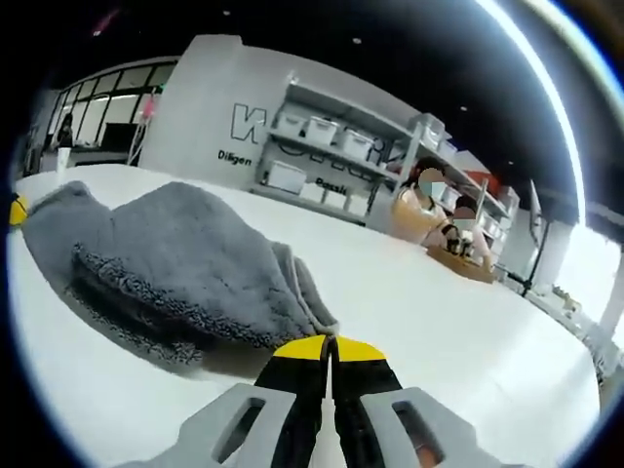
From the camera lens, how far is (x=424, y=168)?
118.9 centimetres

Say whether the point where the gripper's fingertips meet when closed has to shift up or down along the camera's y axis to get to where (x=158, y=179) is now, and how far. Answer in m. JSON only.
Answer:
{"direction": "up", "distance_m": 0.279}

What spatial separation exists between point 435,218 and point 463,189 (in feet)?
8.602

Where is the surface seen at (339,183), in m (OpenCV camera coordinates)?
(0.206, -0.770, 2.608)

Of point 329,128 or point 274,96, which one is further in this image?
point 274,96

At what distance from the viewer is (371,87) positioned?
7.295 ft

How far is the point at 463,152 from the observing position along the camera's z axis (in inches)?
115.50

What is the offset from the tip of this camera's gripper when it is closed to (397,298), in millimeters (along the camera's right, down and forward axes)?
(100, 30, 165)

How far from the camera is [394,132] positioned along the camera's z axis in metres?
2.101

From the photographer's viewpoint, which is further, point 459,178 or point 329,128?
point 459,178

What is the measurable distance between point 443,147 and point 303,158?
1.834 m

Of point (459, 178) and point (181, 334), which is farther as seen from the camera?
point (459, 178)

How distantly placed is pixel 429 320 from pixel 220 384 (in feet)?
0.882

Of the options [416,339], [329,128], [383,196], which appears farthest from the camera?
[329,128]

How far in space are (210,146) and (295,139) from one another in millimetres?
1220

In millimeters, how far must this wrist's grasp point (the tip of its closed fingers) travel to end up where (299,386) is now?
66

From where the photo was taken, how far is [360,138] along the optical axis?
6.110 feet

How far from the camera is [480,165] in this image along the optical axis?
3100mm

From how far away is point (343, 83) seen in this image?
214.6 centimetres

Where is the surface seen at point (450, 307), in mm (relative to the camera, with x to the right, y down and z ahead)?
(241, 123, 325)

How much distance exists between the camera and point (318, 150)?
2.289m

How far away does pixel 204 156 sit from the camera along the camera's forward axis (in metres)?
2.088

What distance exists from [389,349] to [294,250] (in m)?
0.229

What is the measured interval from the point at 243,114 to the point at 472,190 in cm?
360.5

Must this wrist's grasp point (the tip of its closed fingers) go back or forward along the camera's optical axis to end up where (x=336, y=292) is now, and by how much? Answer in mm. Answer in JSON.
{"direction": "forward", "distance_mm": 129}

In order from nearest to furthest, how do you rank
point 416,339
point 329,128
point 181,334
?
point 181,334 → point 416,339 → point 329,128

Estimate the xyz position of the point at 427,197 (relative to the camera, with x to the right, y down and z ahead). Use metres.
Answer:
(0.695, -0.306, 1.239)
